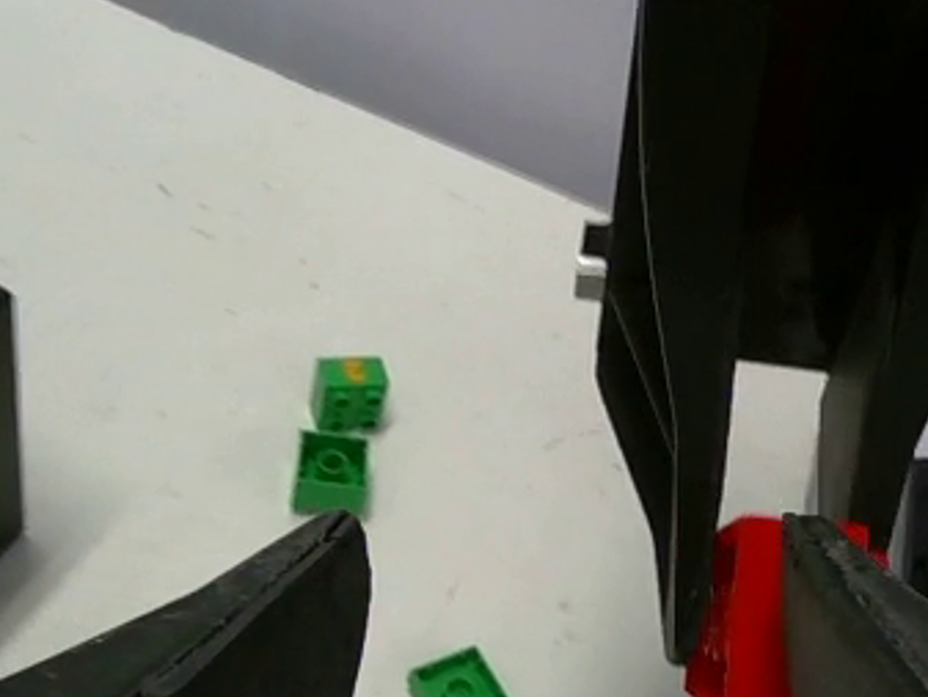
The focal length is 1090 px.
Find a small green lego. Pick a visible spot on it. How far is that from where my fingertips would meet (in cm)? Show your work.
Where the fingertips would meet: pixel (568, 537), depth ≈ 14.9 cm
Small green lego: pixel (331, 461), depth ≈ 49.4 cm
Forward = object depth − fingertip depth = 49.4 − 14.9 = 34.5 cm
Right of the fingertips ≈ -12.0 cm
Down from the fingertips ≈ 0.4 cm
Distance = √(forward² + right² + down²) = √(34.5² + (-12.0)² + 0.4²) = 36.5 cm
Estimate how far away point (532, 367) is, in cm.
61.2
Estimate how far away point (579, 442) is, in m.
0.581
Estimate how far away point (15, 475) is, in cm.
40.8
